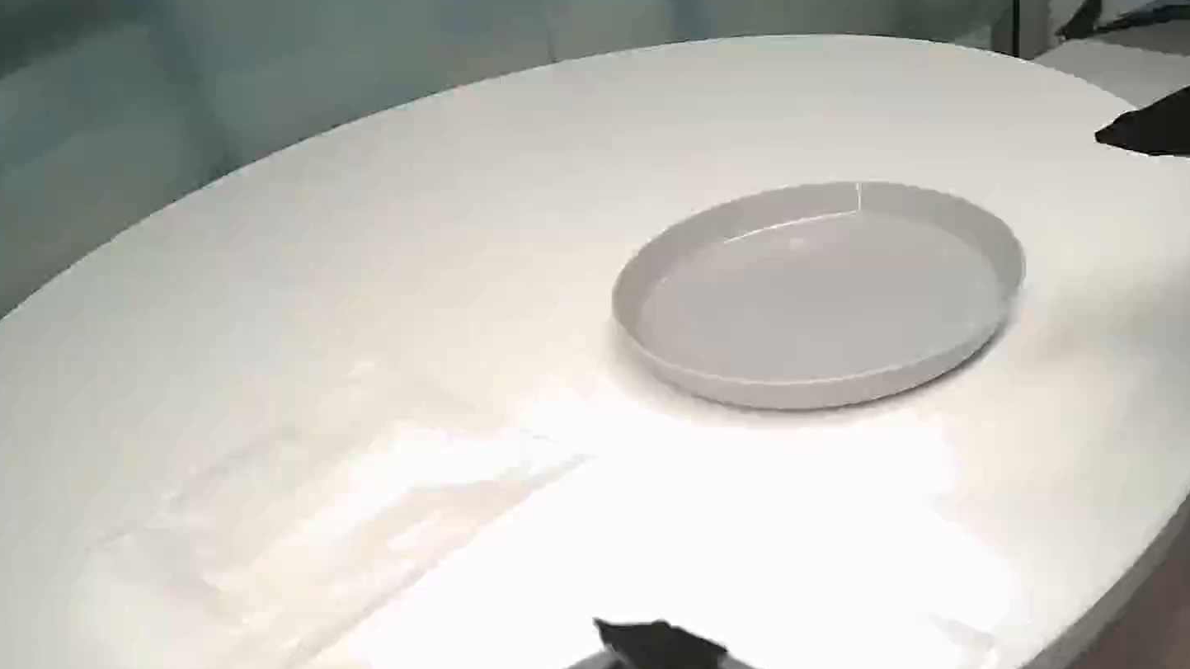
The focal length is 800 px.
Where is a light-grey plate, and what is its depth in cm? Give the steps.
Pixel: (806, 295)
Endpoints: (616, 318), (1023, 273)
Size in pixels = sqrt((1023 - 616)^2 + (318 - 273)^2) = 409 px
True size: about 18.2 cm
Distance = focal length * true size / size in pixels = 800 * 18.2 / 409 = 35.6 cm
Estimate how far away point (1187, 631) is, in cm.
99.2
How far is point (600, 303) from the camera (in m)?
0.414
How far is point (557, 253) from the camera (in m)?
0.473
